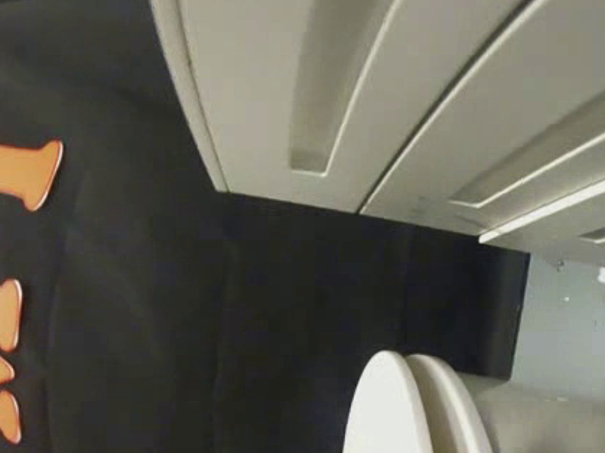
1. Camera distance of the surface at <269, 254>?
33 inches
2. How far into the scene is the surface at <150, 274>, counting from the camera?
32 inches
3. The surface at <272, 305> is how far from the camera?
33 inches
4. Please compute the straight-line distance between the surface at <269, 254> and the surface at <182, 328>.
8 inches
